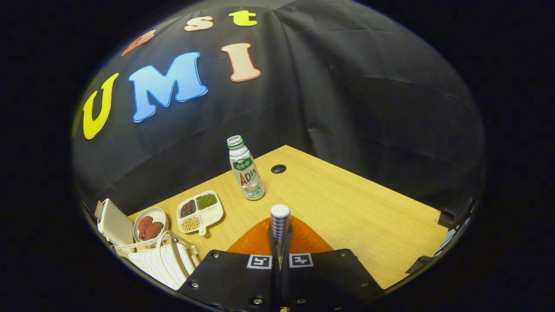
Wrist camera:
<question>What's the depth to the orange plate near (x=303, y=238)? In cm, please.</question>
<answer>The depth is 9.5 cm.</answer>
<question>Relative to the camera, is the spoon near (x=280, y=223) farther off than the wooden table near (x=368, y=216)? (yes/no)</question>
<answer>No</answer>
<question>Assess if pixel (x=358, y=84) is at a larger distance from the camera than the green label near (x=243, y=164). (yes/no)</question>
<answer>Yes</answer>
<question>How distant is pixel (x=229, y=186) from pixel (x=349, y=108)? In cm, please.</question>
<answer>They're about 69.1 cm apart.</answer>
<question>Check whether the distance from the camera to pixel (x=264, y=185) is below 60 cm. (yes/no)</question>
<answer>Yes</answer>
